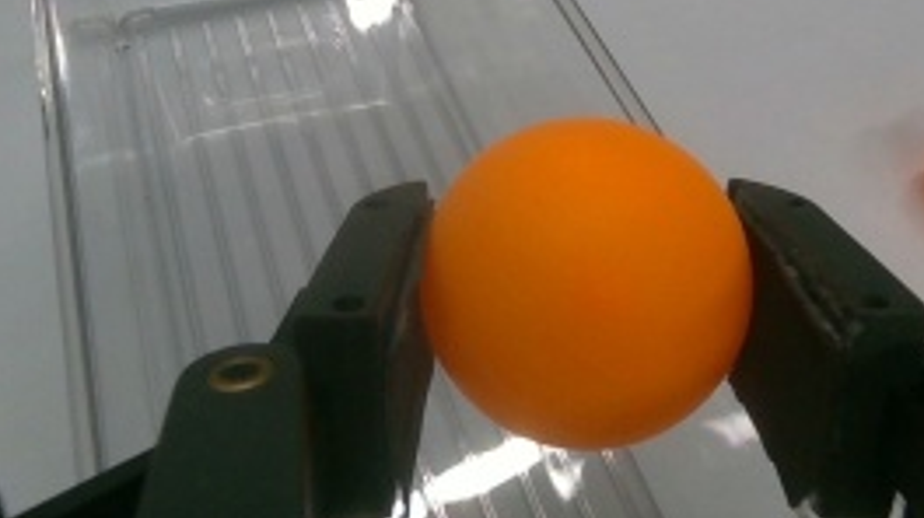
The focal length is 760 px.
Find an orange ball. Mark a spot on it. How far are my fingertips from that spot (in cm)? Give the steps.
Where the fingertips would meet: at (569, 246), depth ≈ 11.4 cm
Orange ball: at (589, 257), depth ≈ 8.0 cm
Forward = object depth - fingertip depth = 8.0 - 11.4 = -3.4 cm
Right of the fingertips ≈ -0.1 cm
Down from the fingertips ≈ -0.1 cm
Total distance = √(forward² + right² + down²) = √((-3.4)² + (-0.1)² + (-0.1)²) = 3.4 cm
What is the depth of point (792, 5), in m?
0.286
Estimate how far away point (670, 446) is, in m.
0.181
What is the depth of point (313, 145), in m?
0.220
